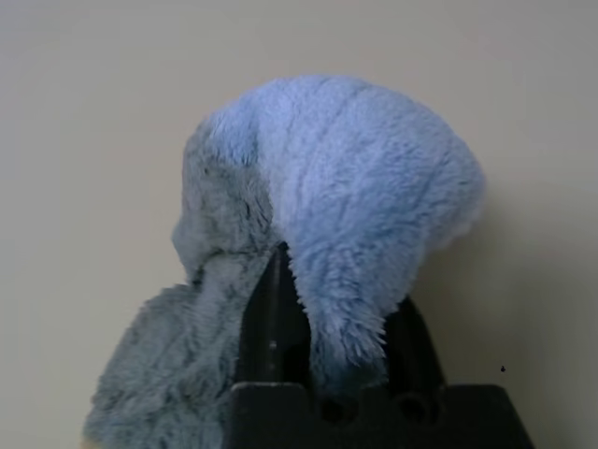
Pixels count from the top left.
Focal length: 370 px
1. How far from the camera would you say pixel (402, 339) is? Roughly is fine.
Looks like 3 inches.
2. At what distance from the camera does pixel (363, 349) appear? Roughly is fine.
Pixel (363, 349) sits about 3 inches away.
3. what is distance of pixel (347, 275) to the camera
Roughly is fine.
About 3 inches from the camera.
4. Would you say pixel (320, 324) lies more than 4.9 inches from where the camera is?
nope
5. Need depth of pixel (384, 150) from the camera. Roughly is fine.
Maybe 3 inches.
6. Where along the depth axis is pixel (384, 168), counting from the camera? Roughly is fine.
Depth: 3 inches.
